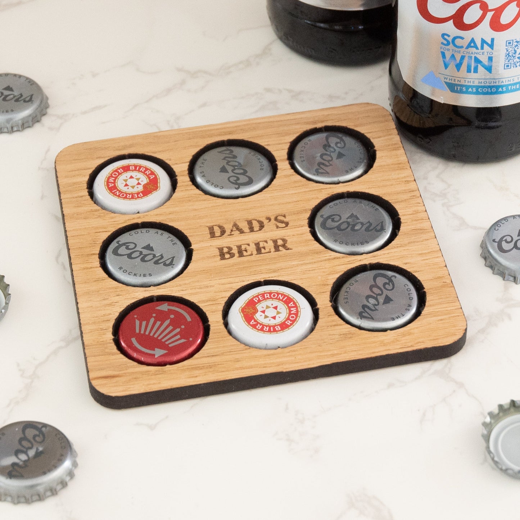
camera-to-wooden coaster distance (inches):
16
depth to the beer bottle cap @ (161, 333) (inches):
15
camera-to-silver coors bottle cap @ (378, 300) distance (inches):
16
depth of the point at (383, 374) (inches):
16
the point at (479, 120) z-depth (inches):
17
